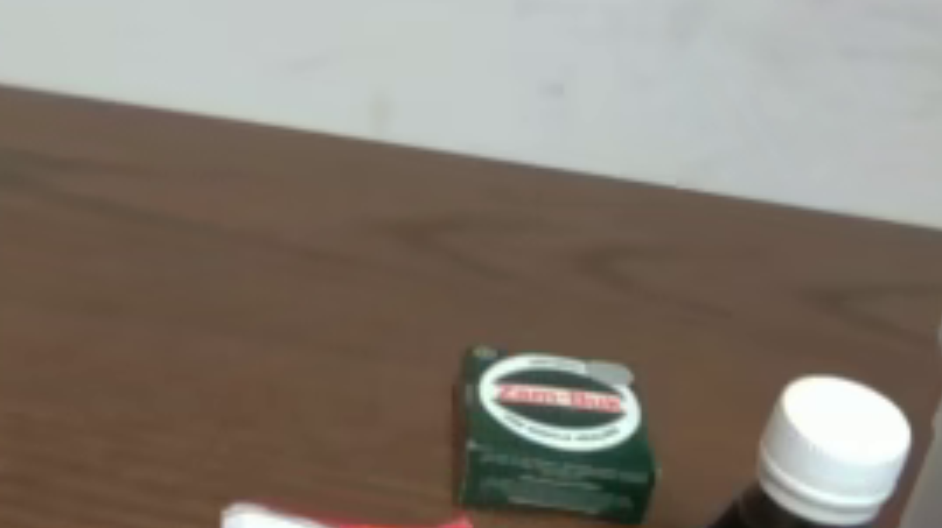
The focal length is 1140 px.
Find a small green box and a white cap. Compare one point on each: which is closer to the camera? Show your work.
Small green box: at (558, 452), depth: about 36.8 cm
White cap: at (838, 438), depth: about 23.9 cm
Depths: 23.9 < 36.8
Closer: white cap
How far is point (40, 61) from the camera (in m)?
0.60
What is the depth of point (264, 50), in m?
0.59
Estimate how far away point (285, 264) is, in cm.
49.3
